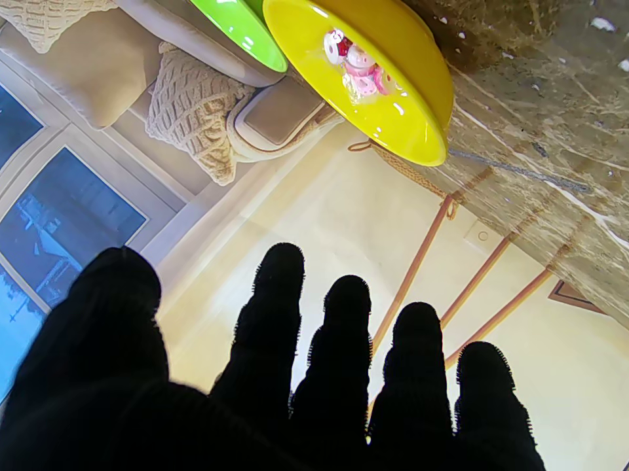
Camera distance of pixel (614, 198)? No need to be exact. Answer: About 0.22 m.
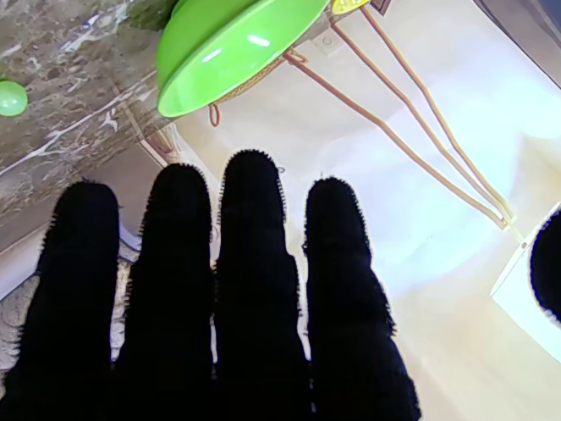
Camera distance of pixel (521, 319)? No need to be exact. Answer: About 0.79 m.
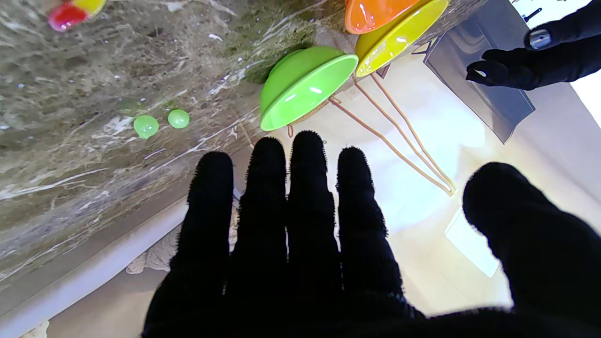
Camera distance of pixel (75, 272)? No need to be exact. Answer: About 0.46 m.
